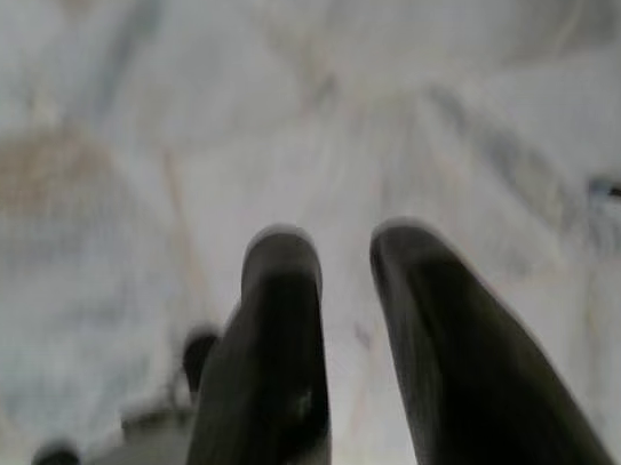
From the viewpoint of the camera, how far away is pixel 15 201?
63.1 cm

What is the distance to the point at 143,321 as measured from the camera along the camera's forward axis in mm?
628

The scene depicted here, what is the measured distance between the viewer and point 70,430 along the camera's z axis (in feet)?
1.975

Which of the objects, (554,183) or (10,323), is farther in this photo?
(554,183)

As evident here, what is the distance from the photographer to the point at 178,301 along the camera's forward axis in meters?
0.635

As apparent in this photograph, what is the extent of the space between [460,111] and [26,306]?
2.274 ft

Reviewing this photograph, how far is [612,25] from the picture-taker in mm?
871

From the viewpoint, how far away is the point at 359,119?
2.274 ft

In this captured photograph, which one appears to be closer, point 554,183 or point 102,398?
point 102,398

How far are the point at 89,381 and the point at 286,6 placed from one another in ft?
2.021

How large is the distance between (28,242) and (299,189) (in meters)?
0.387

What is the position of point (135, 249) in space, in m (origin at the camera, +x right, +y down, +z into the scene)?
(-0.246, 0.024, 0.638)

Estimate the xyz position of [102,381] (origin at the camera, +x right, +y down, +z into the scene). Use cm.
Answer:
(-28.4, 20.3, 61.3)

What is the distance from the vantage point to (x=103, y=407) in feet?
2.000

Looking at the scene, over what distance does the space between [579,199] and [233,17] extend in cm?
59.8

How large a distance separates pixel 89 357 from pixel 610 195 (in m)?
0.801

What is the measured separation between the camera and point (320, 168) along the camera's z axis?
2.222ft

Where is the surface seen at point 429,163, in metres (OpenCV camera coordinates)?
(0.178, -0.102, 0.696)

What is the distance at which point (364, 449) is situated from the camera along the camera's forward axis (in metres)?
0.633

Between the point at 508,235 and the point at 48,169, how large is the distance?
675 mm
